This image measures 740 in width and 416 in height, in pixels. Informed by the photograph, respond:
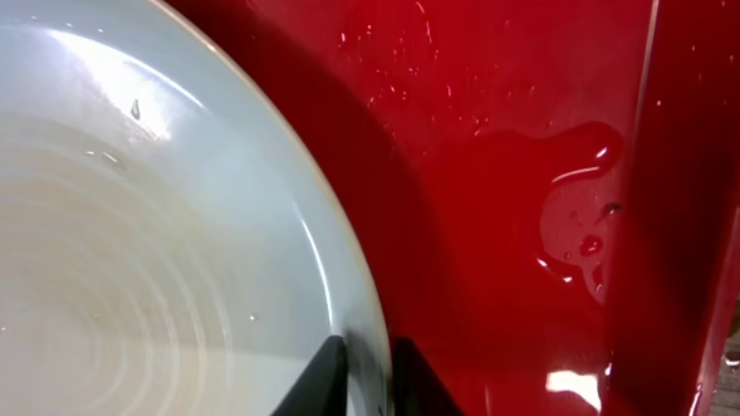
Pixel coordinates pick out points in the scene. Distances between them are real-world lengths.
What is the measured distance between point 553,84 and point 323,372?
0.073 metres

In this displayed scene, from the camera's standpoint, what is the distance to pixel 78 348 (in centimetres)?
10.6

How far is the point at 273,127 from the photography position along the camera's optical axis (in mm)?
88

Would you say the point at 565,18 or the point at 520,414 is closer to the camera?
the point at 565,18

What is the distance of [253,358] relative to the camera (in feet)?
0.335

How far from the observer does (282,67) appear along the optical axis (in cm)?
8.8

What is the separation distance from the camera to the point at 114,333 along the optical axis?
104 mm

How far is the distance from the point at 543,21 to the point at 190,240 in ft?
0.296

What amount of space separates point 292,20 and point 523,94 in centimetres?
5.1

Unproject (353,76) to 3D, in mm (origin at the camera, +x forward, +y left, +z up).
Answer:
(87, 3, 28)

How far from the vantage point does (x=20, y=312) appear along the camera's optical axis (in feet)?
0.343

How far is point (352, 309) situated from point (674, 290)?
0.069 m

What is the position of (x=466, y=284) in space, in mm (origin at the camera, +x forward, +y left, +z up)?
(95, -23, -18)

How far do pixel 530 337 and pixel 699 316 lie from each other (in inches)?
1.32

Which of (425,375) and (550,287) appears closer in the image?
(425,375)

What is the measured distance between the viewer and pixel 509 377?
3.94 inches

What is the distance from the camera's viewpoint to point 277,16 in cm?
8.5

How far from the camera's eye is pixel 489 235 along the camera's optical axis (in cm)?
9.2

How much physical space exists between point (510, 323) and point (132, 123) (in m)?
0.098

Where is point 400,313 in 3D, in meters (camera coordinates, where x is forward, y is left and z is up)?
(0.098, -0.007, -0.025)

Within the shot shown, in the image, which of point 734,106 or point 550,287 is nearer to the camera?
point 734,106
